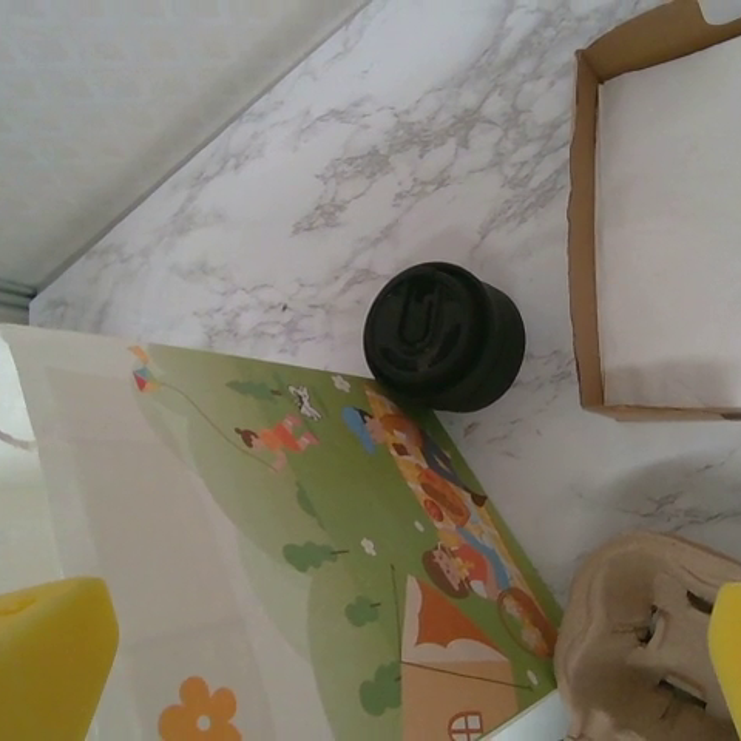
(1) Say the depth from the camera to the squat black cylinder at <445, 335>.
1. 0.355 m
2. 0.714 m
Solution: 1
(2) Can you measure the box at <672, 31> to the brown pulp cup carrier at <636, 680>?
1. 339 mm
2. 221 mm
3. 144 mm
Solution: 1
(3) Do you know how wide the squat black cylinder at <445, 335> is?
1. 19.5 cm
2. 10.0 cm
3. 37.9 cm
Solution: 2
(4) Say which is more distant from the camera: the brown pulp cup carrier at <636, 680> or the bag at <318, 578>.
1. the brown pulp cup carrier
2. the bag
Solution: 1
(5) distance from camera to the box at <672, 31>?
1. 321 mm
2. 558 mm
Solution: 1
